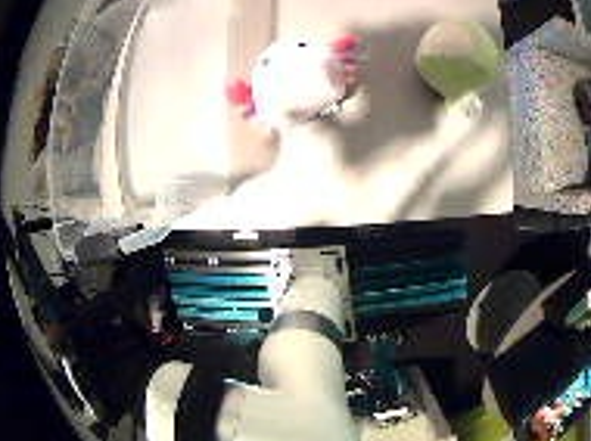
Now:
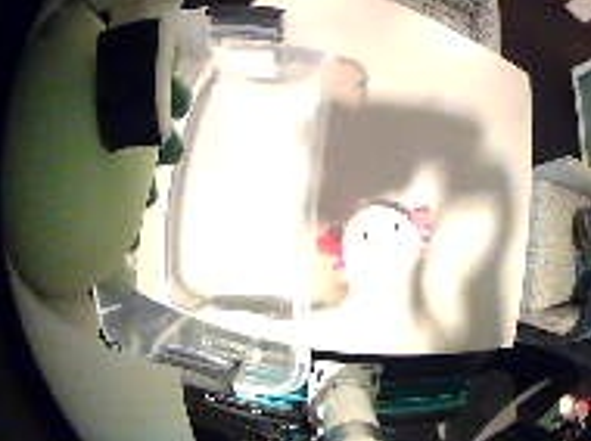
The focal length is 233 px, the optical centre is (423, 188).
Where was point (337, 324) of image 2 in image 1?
[273, 193]
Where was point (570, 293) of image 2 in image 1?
[583, 173]
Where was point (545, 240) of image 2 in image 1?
[545, 114]
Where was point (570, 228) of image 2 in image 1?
[572, 101]
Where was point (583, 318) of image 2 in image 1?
out of view
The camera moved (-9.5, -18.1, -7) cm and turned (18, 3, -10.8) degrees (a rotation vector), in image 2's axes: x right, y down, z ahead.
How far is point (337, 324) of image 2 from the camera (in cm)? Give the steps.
In image 1: (273, 193)
Lens distortion: too large to triangulate
Estimated depth: about 35.6 cm
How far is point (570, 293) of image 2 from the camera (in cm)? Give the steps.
In image 1: (583, 173)
Lens distortion: too large to triangulate
Estimated depth: about 104.7 cm
